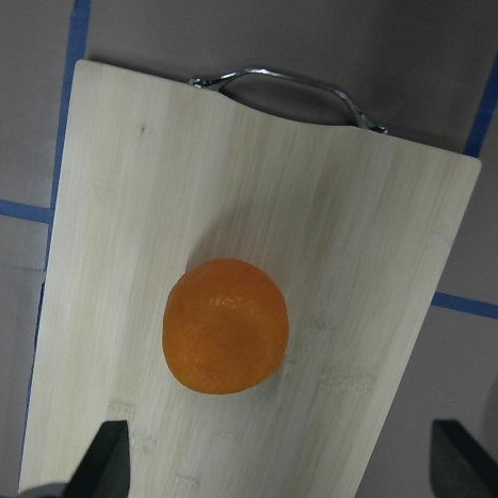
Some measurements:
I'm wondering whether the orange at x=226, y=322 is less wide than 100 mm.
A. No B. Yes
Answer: B.
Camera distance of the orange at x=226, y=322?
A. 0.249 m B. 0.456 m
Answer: A.
